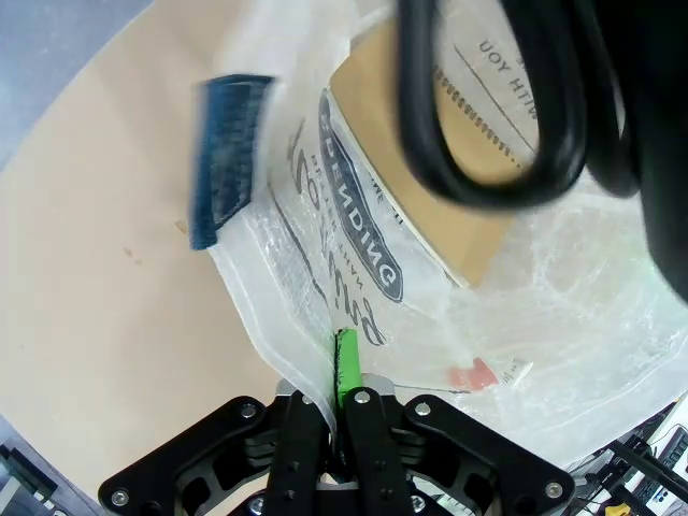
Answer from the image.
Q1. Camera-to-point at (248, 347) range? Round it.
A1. 35 cm

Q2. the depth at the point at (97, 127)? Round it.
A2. 29 cm

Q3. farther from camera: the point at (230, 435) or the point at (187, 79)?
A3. the point at (187, 79)

